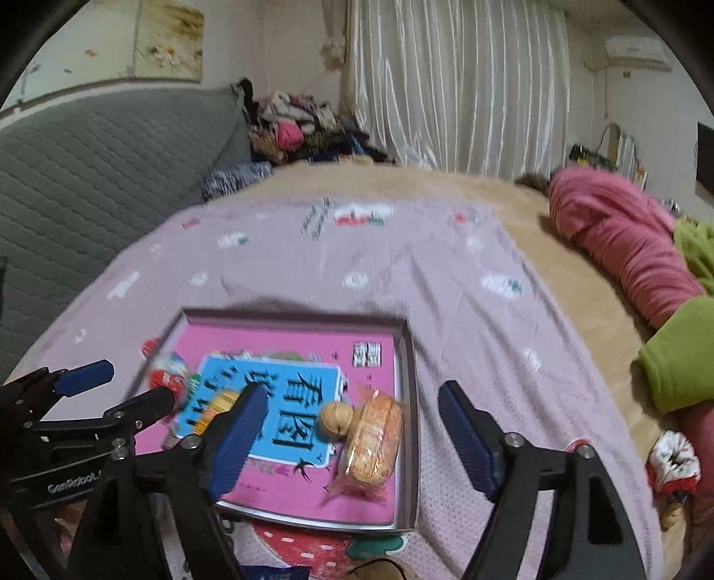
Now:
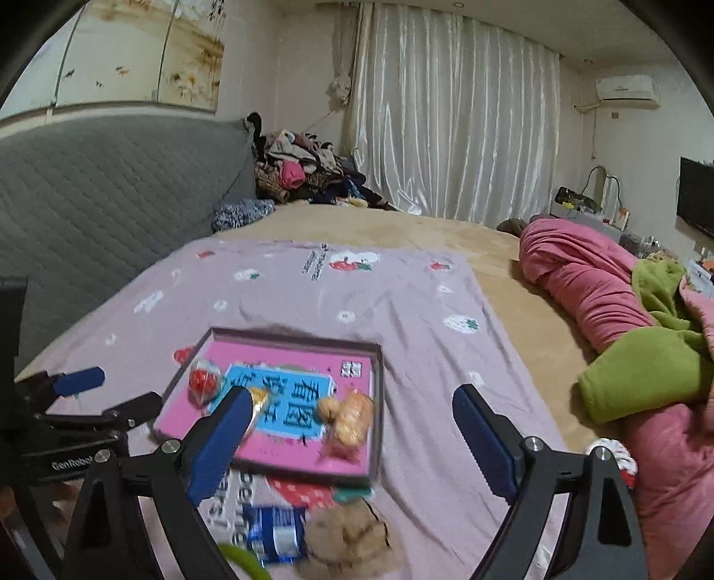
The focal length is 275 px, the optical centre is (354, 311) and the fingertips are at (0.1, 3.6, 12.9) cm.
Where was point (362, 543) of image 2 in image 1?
out of view
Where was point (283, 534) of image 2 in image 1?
out of view
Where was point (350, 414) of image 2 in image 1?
[369, 432]
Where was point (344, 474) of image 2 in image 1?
[363, 522]
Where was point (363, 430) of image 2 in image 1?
[391, 454]
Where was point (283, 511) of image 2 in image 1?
[278, 570]
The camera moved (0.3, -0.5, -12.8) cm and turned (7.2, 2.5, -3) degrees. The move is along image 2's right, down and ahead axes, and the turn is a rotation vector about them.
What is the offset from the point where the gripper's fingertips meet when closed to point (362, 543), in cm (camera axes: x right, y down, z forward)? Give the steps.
Same point in image 1: out of view, so can't triangulate
Depth by eye: about 16.6 cm
Right of the camera: about 0.7 cm
Down from the camera: about 19.1 cm
Offset = (right, down, depth) - fingertips = (0.7, 19.1, 16.6) - (0.1, 3.6, 12.9) = (0.6, 15.5, 3.7) cm
If I closed now, would that point be between the fingertips? no
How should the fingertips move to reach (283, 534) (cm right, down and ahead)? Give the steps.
Same point in image 1: out of view, so can't triangulate
Depth by eye: about 18.6 cm
Right of the camera: about -6.6 cm
Down from the camera: about 20.7 cm
Offset = (right, down, depth) - fingertips = (-6.6, 20.7, 18.6) - (0.1, 3.6, 12.9) = (-6.7, 17.1, 5.7) cm
If I closed now, would that point be between the fingertips? no
